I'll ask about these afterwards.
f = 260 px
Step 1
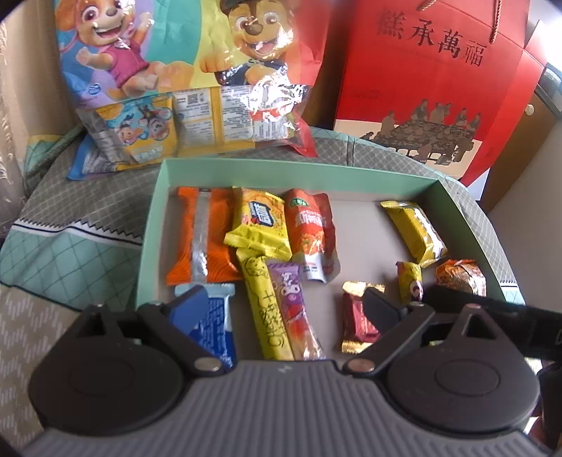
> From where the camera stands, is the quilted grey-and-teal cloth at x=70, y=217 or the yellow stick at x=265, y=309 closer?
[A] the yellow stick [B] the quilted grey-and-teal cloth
A
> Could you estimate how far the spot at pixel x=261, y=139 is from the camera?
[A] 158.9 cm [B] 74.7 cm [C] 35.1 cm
C
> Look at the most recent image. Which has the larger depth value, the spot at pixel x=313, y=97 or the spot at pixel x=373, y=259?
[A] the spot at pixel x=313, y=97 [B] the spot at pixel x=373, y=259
A
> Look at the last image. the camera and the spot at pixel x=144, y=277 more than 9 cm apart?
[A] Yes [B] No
A
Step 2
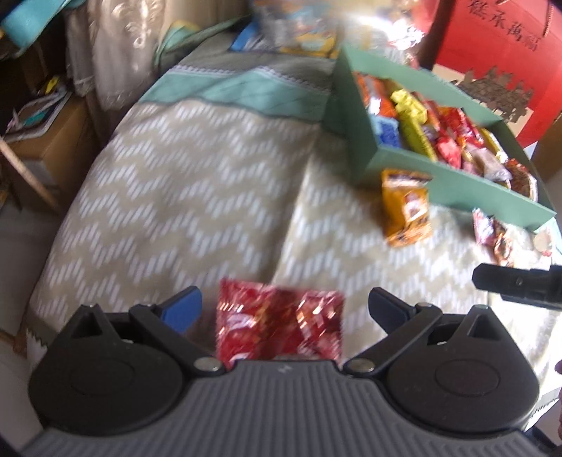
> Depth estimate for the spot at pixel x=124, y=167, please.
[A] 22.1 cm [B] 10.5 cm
A
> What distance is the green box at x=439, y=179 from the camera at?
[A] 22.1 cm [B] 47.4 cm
A
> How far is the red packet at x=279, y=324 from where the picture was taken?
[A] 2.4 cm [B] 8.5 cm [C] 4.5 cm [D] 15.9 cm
D
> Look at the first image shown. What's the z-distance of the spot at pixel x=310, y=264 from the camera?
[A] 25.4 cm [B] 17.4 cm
A
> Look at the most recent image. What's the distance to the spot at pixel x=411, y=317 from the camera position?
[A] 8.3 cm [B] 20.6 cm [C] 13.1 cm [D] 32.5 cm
A
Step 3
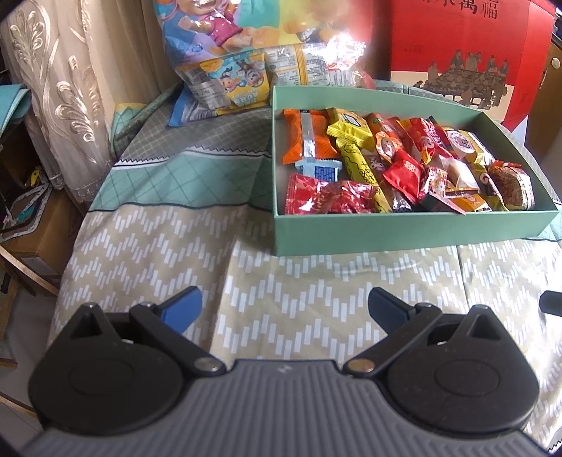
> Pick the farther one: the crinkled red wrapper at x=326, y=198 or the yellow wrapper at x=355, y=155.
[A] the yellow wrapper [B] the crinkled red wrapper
A
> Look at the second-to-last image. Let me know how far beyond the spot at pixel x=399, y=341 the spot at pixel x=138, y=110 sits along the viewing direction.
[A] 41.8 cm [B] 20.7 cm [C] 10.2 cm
B
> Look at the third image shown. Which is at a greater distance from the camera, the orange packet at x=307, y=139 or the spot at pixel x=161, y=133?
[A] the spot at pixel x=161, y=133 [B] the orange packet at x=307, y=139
A
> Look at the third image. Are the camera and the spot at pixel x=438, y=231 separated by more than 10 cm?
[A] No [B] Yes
B
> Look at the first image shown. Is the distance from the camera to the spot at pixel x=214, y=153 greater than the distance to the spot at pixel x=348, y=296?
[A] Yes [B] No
A
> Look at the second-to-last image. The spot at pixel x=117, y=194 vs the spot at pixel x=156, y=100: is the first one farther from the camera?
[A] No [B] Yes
A
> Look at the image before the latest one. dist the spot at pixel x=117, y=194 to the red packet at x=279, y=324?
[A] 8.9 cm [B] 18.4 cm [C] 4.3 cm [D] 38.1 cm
B
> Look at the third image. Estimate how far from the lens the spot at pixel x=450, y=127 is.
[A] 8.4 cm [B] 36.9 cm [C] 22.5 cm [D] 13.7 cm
B
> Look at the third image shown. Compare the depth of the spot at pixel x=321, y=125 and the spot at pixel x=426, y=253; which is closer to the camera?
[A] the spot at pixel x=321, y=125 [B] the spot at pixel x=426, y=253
B
